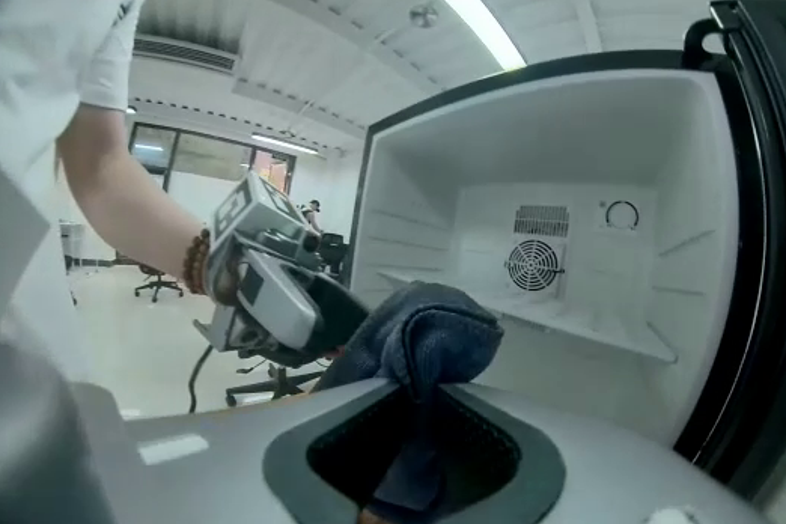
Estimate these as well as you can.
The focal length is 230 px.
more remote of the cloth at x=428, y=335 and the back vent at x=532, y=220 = back vent
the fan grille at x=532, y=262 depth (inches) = 13
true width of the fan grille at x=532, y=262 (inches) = 3
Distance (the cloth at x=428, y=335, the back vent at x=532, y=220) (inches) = 13
